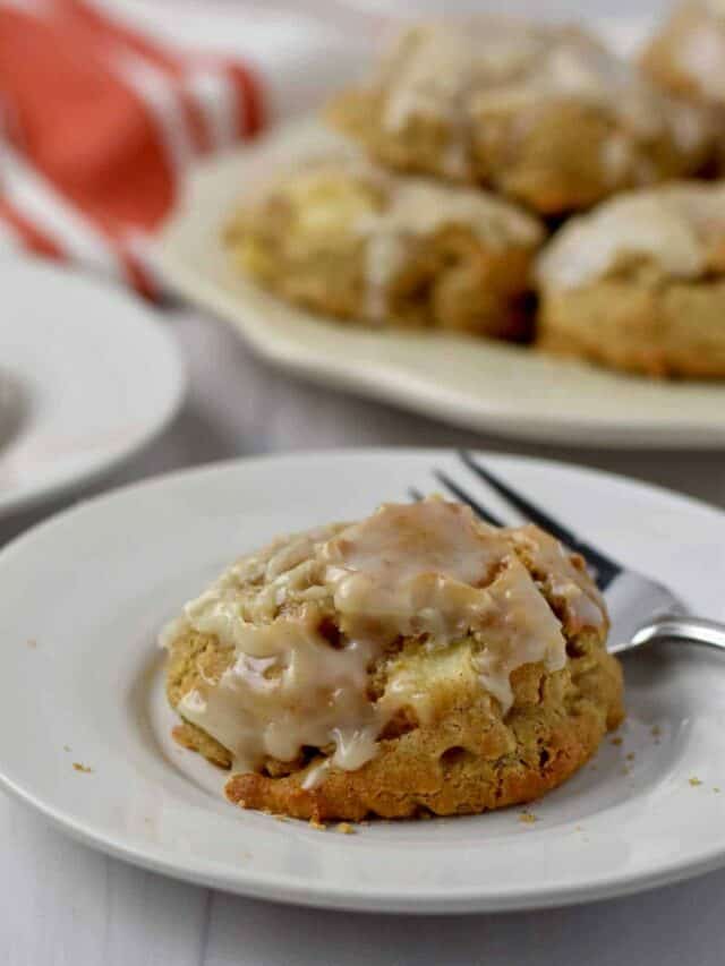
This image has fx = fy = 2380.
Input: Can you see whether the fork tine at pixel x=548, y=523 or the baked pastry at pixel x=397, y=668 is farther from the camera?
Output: The fork tine.
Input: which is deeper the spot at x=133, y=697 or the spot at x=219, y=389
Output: The spot at x=219, y=389.
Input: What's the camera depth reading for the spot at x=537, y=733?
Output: Roughly 45.1 cm.
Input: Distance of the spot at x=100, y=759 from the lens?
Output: Roughly 44.4 cm.
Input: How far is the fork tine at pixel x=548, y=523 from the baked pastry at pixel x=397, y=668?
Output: Roughly 10.3 cm.
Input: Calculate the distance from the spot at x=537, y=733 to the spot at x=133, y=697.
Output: Roughly 8.4 cm.
